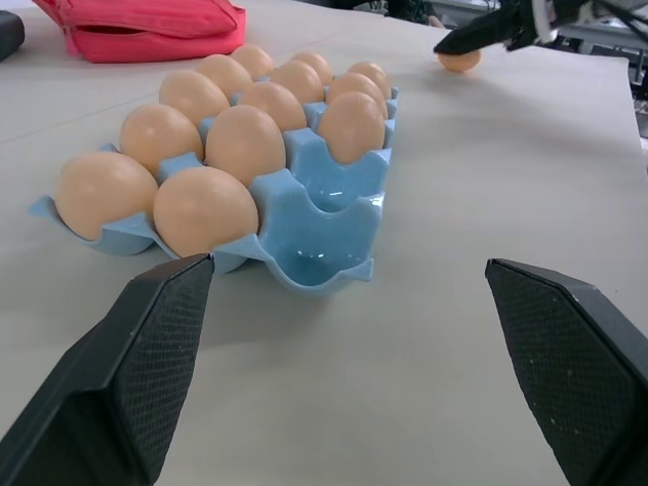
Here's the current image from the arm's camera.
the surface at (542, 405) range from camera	7.7 centimetres
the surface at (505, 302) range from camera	9.5 centimetres
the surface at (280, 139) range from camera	19.3 centimetres
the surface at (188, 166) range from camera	17.7 centimetres
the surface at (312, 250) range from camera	17.4 centimetres
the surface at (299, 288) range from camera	14.6 centimetres
